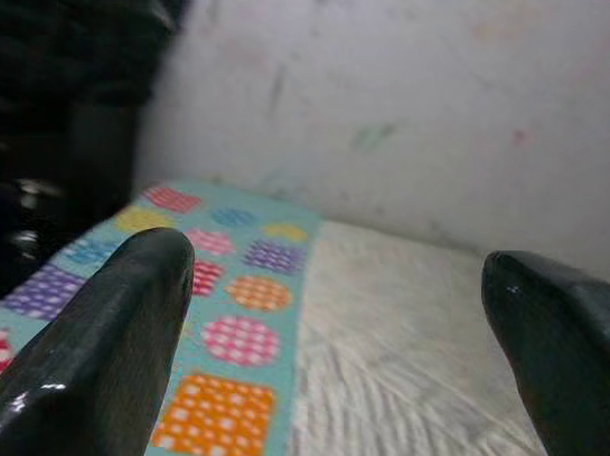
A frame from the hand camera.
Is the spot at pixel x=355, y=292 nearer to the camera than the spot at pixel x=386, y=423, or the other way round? spot at pixel x=386, y=423
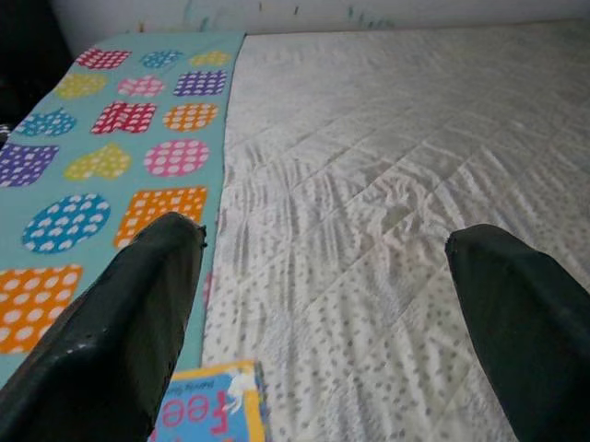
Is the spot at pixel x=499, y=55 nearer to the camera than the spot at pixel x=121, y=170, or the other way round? spot at pixel x=121, y=170
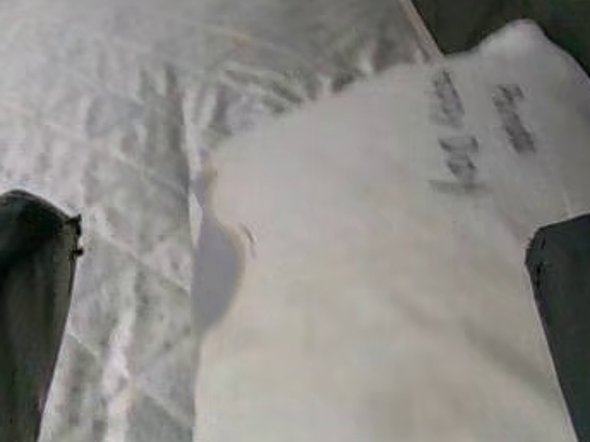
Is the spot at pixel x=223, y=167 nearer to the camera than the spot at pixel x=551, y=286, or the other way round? spot at pixel x=551, y=286
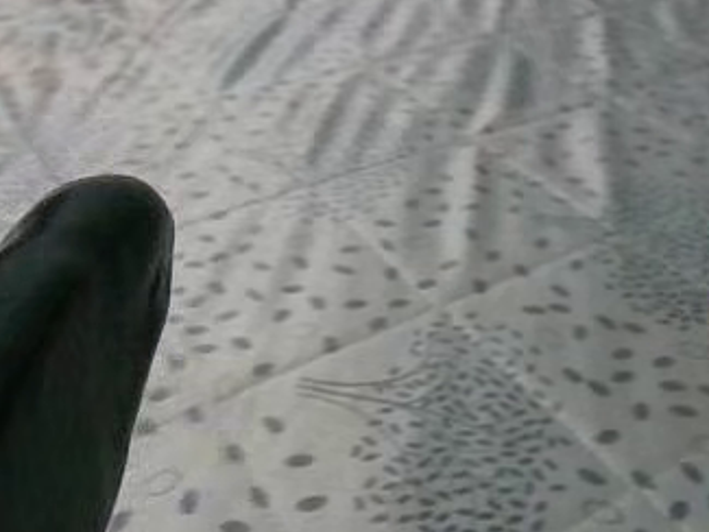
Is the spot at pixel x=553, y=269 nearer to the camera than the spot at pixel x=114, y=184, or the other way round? spot at pixel x=114, y=184
